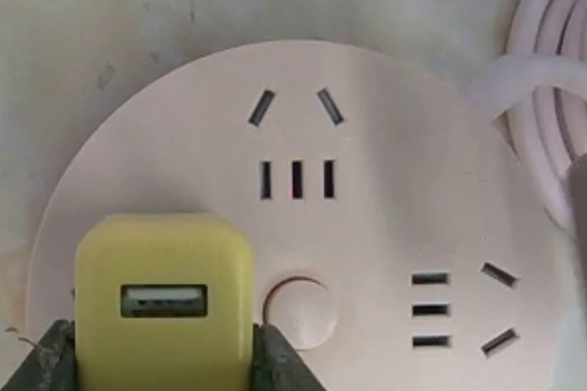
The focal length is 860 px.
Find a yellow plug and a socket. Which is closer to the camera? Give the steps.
Yellow plug: pixel (163, 265), depth ~ 12.1 cm
Socket: pixel (303, 137), depth ~ 16.5 cm
Comparison: 12.1 < 16.5
Closer to the camera: yellow plug
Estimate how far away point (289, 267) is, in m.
0.166
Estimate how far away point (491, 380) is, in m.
0.171
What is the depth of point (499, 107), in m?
0.212
